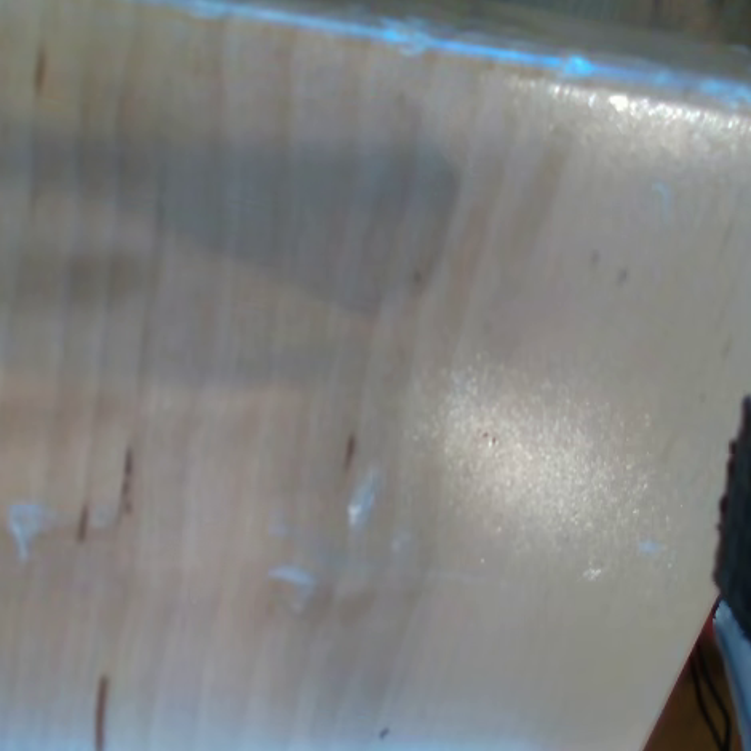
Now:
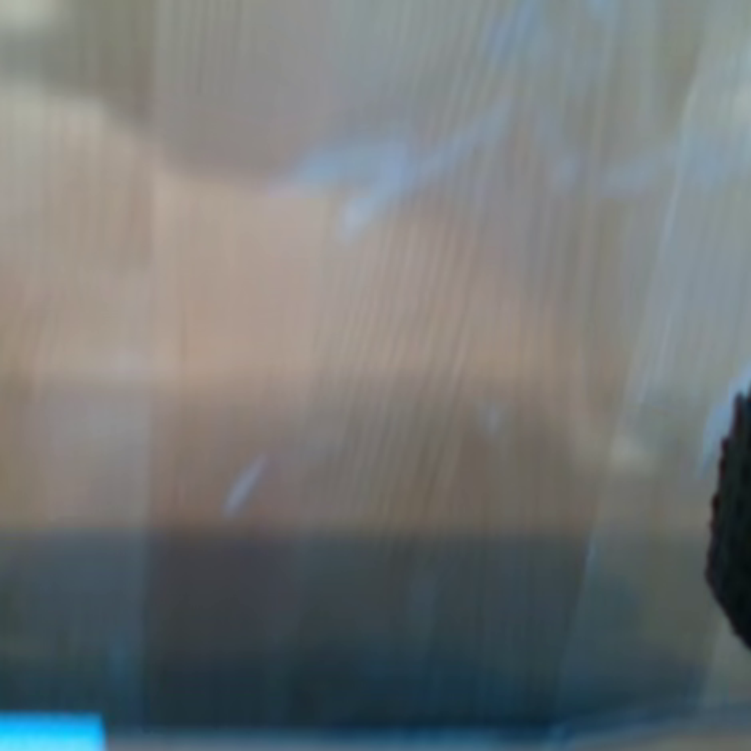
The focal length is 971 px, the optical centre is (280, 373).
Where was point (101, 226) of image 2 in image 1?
out of view
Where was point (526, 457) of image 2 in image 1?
out of view
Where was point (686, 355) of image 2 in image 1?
out of view
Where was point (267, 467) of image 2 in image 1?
out of view
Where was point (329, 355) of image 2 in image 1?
out of view
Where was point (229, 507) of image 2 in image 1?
out of view
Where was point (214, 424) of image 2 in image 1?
out of view
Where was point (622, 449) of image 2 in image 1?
out of view
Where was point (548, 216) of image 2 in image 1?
out of view
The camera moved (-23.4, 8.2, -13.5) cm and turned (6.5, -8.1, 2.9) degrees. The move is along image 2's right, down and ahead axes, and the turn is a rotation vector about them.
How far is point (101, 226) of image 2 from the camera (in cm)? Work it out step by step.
Same point in image 1: out of view, so can't triangulate
Depth ~ 25.8 cm
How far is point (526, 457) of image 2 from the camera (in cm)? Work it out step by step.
Same point in image 1: out of view, so can't triangulate
Depth ~ 28.7 cm
